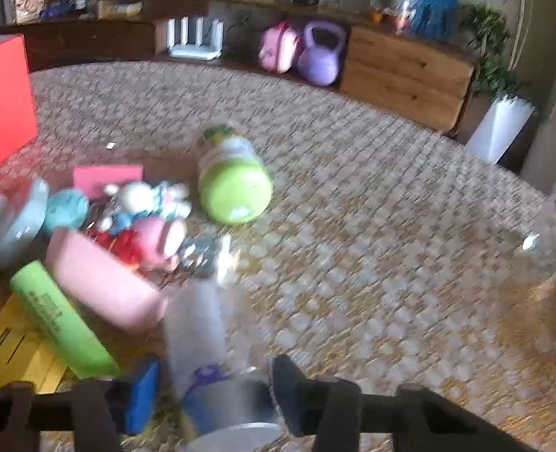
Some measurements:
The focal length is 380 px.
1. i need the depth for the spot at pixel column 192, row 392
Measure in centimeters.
It's roughly 10.2 centimeters from the lens.
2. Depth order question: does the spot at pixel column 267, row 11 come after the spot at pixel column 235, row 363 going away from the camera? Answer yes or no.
yes
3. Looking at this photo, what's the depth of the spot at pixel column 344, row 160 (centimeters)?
About 35.2 centimeters from the camera.
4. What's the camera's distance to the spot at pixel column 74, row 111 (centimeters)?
36.5 centimeters from the camera.
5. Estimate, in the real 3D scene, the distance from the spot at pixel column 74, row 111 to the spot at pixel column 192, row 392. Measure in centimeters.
They're about 37.1 centimeters apart.
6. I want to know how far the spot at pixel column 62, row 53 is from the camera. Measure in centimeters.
The depth is 166.1 centimeters.
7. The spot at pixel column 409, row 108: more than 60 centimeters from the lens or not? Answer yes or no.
yes
